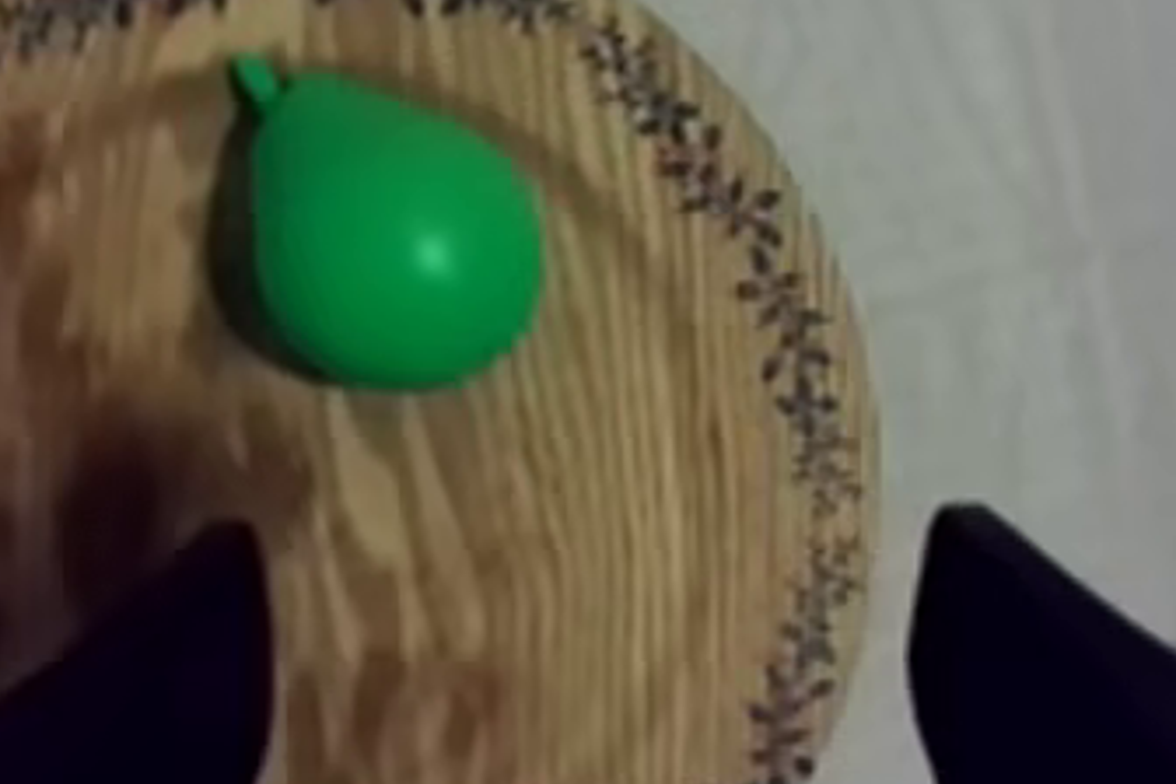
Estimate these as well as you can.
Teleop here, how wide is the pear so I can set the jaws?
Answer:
8.5cm
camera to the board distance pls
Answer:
35.4cm
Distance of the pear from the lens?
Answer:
31.3cm
